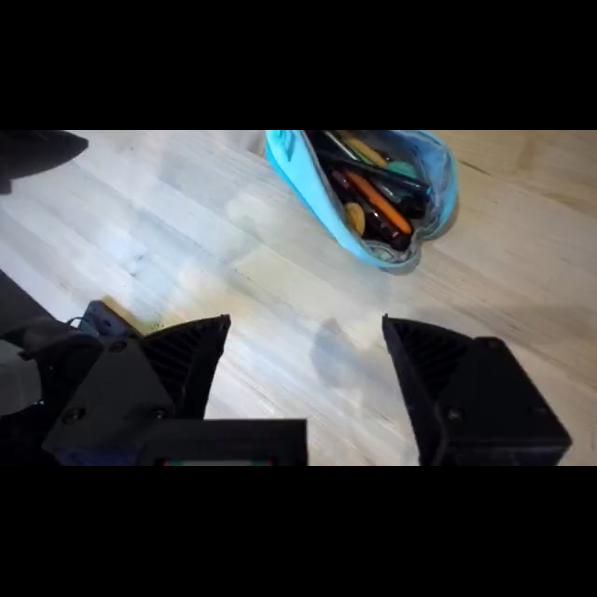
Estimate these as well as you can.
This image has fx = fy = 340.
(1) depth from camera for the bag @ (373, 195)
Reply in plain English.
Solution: In this image, the depth of the bag @ (373, 195) is roughly 0.349 metres.
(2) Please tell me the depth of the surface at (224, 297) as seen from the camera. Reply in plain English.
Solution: The z-distance from the camera to the surface at (224, 297) is 0.438 metres.
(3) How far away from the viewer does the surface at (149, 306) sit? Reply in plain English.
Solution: The surface at (149, 306) is at a depth of 0.474 metres.
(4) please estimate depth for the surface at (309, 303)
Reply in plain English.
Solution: From the viewpoint of this photo, the surface at (309, 303) is 0.403 metres away.
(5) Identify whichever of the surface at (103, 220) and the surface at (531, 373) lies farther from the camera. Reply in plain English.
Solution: Of the surface at (103, 220) and the surface at (531, 373), the one sitting further away is the surface at (103, 220).
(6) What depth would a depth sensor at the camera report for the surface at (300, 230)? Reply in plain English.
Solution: The surface at (300, 230) appears at a camera distance of 0.410 metres.
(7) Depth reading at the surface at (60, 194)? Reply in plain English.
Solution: In camera coordinates, the surface at (60, 194) has a depth of 0.536 metres.
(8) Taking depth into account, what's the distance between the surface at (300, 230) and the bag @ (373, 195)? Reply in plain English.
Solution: Measured point to point, the surface at (300, 230) and the bag @ (373, 195) are 0.100 metres apart.
